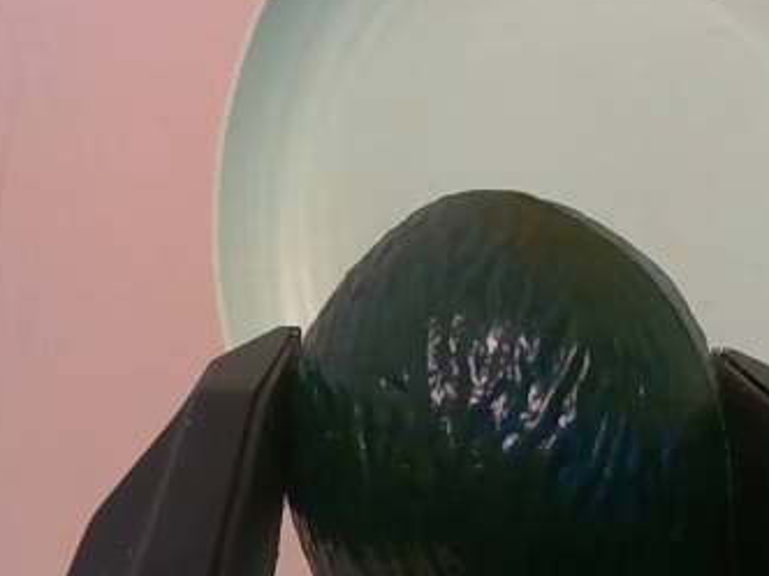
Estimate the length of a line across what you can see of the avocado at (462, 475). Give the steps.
Real size ≈ 5.1 cm
Edge pixels: (288, 475), (728, 475)
Apparent size = 728 - 288 = 440 px
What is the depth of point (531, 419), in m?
0.095
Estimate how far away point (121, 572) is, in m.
0.083
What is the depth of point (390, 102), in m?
0.241
